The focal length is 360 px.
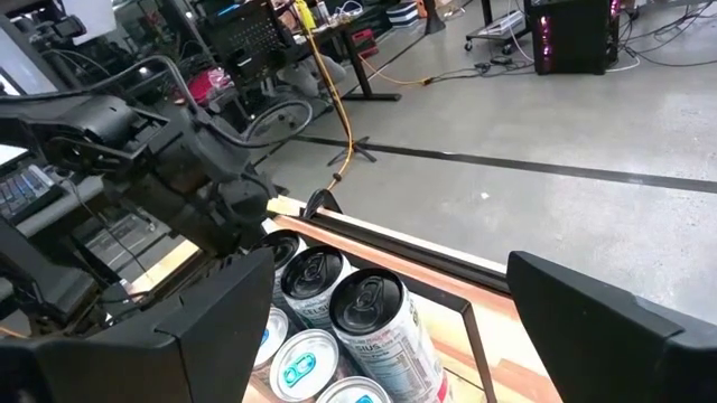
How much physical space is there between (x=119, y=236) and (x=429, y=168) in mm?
2577

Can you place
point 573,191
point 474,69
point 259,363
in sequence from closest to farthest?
point 259,363 → point 573,191 → point 474,69

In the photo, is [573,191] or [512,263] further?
[573,191]

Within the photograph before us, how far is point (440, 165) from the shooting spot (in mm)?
2217

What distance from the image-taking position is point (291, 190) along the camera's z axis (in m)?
2.62

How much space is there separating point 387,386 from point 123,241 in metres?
3.26

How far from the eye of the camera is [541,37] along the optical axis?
252.0 centimetres

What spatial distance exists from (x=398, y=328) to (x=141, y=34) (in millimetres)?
3585

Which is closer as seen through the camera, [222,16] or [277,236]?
[277,236]

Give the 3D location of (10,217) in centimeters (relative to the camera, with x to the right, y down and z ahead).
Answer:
(-80.8, 3.7, 81.6)

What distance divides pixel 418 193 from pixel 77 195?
1.57m

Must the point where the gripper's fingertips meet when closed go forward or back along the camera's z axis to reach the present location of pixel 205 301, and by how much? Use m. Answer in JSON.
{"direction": "back", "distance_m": 0.039}

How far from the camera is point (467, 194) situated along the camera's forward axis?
1.92 metres

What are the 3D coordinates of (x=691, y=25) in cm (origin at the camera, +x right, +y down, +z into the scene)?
(217.1, -117.4, 239.3)

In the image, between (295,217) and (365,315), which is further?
(295,217)

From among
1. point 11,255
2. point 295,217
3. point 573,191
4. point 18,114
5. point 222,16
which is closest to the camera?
point 18,114

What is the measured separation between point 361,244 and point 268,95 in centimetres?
336.7

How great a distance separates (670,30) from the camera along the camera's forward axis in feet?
8.02

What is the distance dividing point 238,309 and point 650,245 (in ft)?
5.45

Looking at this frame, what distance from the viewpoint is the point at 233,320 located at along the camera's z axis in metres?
0.08

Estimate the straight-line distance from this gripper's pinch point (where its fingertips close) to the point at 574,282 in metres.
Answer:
0.05

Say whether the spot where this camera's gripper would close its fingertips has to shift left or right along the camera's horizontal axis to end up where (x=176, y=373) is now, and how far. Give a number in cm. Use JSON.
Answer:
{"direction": "left", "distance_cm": 4.1}

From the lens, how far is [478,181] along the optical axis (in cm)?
196.5

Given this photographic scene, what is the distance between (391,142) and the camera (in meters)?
2.65

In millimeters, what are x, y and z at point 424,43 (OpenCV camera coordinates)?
(701, -1893, 4316)

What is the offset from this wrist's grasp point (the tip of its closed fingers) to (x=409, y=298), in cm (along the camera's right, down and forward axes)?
(1.9, 4.7, 13.7)

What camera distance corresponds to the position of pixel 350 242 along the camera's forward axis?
0.61 meters
